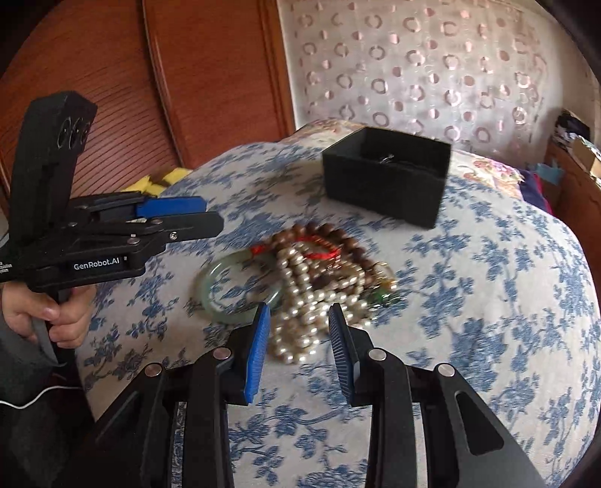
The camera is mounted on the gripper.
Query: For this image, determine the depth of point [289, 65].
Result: 172.7 cm
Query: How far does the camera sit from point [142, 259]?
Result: 9.8 cm
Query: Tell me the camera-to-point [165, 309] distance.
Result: 17.6 cm
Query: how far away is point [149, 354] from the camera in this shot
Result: 14.5 cm
